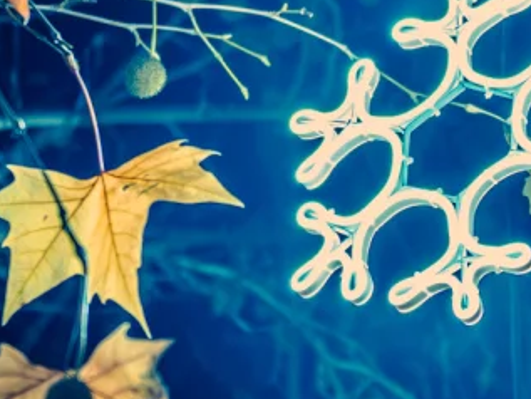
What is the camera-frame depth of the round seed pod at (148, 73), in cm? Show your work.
Edge pixels: (144, 47), (144, 100)
True size across the line of sight ≈ 5.7 cm
Apparent size = 100 - 47 = 53 px
Focal length ≈ 1440 px
Distance from the camera = focal length × true size / apparent size = 1440 × 5.7 / 53 = 154.9 cm
